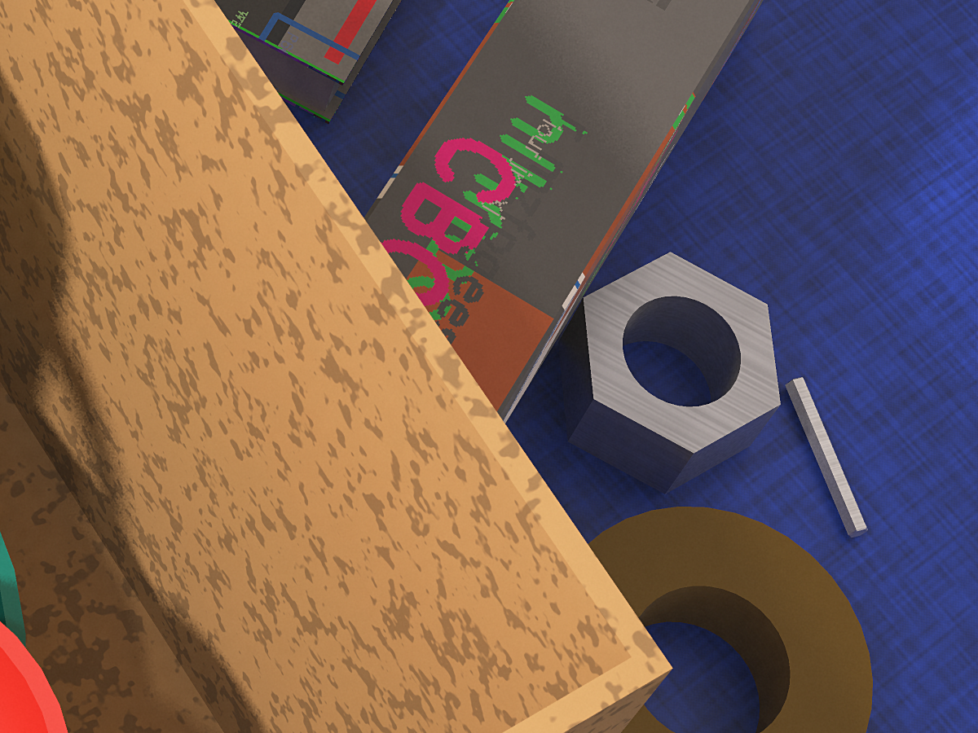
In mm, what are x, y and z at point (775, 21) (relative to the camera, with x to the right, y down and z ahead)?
(63, -76, 675)

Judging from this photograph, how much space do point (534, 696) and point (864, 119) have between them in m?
0.258

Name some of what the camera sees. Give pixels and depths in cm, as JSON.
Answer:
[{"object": "nut", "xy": [685, 325], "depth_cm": 62.4}]

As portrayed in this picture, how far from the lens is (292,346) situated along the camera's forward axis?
0.463 meters

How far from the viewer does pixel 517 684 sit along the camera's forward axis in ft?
1.467

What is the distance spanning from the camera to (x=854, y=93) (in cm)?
67.2

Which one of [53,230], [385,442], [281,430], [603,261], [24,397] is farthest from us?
[603,261]

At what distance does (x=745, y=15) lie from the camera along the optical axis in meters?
0.573

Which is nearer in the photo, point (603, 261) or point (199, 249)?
point (199, 249)

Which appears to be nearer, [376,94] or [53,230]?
[53,230]

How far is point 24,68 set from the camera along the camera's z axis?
50.6cm

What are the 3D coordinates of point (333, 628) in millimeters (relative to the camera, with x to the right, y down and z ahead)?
(-25, 43, 500)

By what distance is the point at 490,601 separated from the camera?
442mm

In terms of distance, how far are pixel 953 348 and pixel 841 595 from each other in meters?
0.078

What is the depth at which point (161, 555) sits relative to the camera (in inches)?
21.89

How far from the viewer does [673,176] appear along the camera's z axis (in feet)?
2.137

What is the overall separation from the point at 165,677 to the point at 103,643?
0.013 m

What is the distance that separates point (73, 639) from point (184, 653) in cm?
2.1
